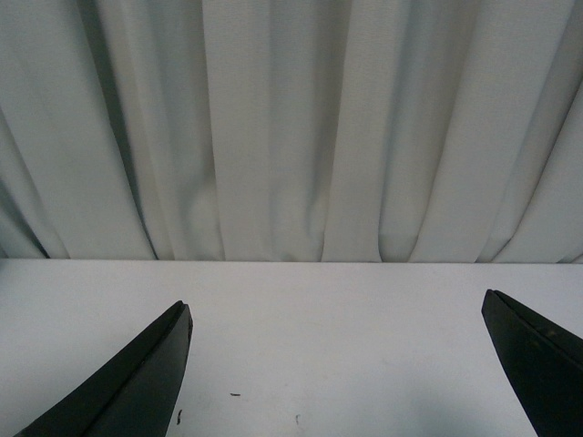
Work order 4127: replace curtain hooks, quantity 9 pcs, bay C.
Q: What distance separates the bare white table at (x=328, y=319) from the camera?
A: About 0.445 m.
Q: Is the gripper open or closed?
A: The gripper is open, with its two fingers wide apart.
Q: Which is farther away in this picture, the spot at (x=228, y=23) or the spot at (x=291, y=306)?
A: The spot at (x=291, y=306).
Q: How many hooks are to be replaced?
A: 9 pcs
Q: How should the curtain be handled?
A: Grasp the fabric gently and avoid tugging it, so it doesn't tear or come down.
Q: Based on this photo, what's the distance between the spot at (x=228, y=23) and the bare white table at (x=328, y=319)?
A: About 0.340 m.
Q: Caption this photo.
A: A pale, marked surface in front of a light grey curtain, with two dark gripper fingers at the edges.
Q: is the spot at (x=297, y=264) behind the spot at (x=226, y=172) depth-wise
Answer yes or no.
A: Yes.
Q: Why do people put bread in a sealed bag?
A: A sealed bag slows the bread from drying out and going stale.
